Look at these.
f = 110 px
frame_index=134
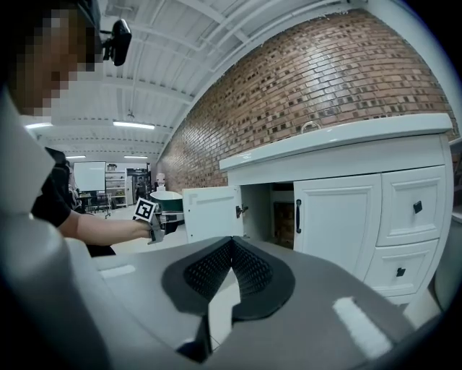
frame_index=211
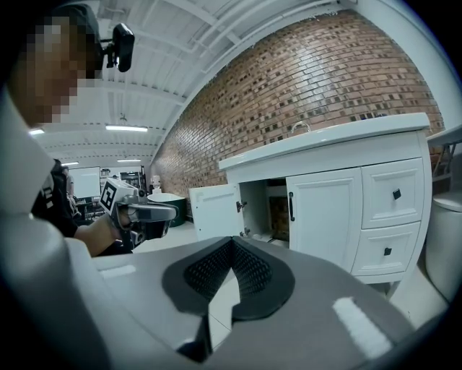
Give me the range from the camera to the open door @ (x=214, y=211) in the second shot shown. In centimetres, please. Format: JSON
{"estimate_cm": 49.5}
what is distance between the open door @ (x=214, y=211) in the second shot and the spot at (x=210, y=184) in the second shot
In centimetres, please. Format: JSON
{"estimate_cm": 122.8}
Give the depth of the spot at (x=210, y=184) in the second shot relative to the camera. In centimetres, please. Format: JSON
{"estimate_cm": 169.0}
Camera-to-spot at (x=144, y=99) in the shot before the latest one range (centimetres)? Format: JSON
{"estimate_cm": 195.7}
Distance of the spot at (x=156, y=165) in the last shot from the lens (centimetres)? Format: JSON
{"estimate_cm": 425.5}
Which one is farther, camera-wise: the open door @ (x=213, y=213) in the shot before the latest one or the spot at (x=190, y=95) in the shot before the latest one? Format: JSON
{"estimate": "spot at (x=190, y=95) in the shot before the latest one"}
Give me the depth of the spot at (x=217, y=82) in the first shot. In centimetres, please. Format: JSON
{"estimate_cm": 148.7}
